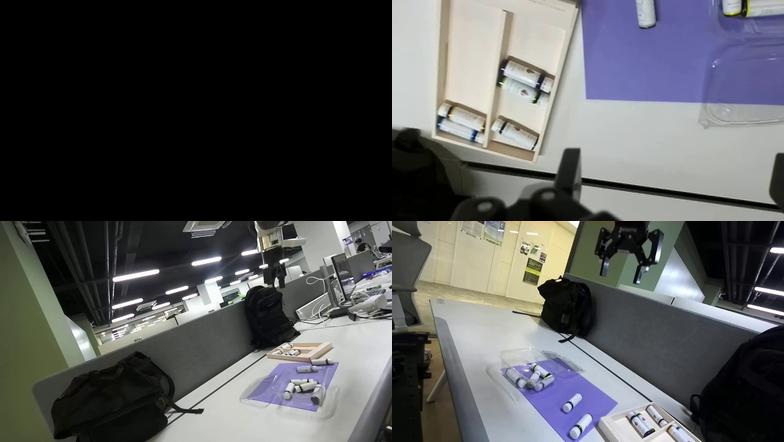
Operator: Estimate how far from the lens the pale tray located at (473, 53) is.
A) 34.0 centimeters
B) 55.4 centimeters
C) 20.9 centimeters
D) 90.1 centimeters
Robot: B
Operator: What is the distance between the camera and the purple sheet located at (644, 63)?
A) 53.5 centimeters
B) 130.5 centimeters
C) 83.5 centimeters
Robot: A
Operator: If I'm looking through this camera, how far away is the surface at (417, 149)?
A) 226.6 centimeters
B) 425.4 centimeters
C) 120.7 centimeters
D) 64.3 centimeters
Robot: D
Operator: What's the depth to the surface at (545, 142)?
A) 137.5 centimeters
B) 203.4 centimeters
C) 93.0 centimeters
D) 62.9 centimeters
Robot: D
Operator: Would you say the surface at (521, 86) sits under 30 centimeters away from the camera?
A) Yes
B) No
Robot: B
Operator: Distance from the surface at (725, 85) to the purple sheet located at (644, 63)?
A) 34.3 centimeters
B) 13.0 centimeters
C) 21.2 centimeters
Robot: B
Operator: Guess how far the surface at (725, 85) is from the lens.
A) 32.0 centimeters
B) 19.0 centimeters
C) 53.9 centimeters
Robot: C
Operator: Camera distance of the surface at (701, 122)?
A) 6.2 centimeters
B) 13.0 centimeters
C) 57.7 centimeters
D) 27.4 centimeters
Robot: C
